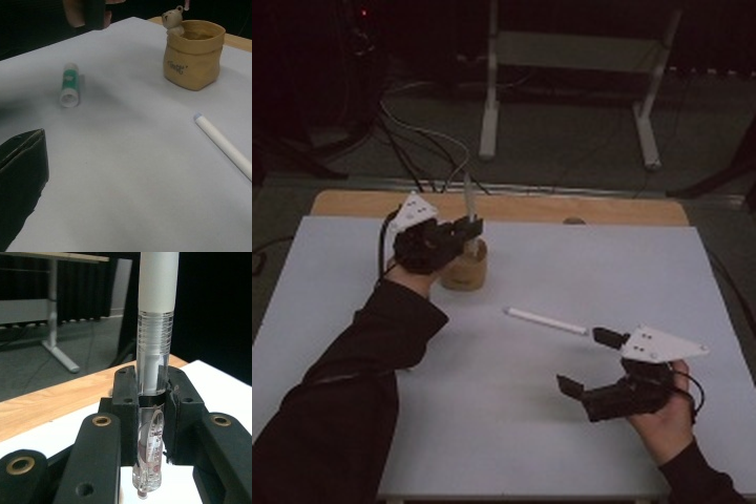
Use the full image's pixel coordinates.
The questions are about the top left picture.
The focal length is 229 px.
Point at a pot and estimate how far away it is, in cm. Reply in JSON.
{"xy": [193, 51], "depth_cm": 29.5}
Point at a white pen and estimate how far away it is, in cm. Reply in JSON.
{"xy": [241, 162], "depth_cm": 22.2}
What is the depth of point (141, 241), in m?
0.184
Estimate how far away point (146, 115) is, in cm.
30.5
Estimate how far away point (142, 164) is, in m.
0.244
